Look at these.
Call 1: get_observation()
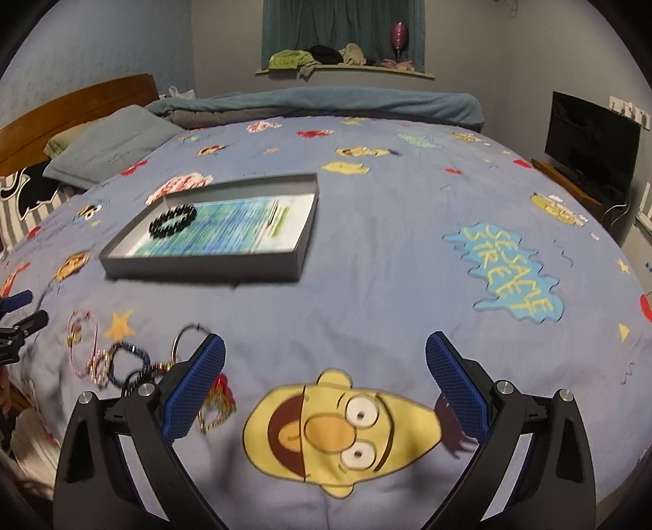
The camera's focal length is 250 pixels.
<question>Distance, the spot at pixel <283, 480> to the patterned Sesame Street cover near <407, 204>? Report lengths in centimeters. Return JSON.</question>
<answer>{"answer_cm": 35.0}</answer>
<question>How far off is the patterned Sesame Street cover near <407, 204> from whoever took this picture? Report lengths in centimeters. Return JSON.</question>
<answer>{"answer_cm": 33.9}</answer>
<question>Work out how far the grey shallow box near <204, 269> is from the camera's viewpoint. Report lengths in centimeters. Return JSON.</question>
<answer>{"answer_cm": 22.9}</answer>
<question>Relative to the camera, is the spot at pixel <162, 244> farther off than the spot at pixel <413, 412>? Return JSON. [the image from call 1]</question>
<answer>{"answer": true}</answer>
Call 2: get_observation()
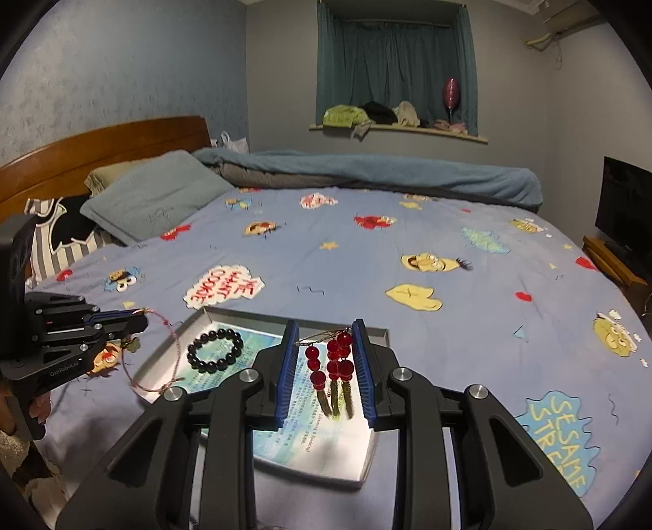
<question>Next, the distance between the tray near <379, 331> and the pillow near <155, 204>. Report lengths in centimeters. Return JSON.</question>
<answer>{"answer_cm": 92.8}</answer>
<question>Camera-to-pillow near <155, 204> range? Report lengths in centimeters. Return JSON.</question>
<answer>{"answer_cm": 79.4}</answer>
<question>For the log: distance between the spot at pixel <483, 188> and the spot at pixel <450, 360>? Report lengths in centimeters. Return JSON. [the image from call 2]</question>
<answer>{"answer_cm": 93.6}</answer>
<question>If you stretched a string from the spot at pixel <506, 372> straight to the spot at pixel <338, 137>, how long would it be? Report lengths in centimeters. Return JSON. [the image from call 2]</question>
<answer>{"answer_cm": 223.5}</answer>
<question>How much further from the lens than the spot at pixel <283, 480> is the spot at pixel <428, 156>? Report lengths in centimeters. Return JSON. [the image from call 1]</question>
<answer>{"answer_cm": 41.4}</answer>
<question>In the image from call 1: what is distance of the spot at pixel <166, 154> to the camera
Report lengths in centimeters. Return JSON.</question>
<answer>{"answer_cm": 72.5}</answer>
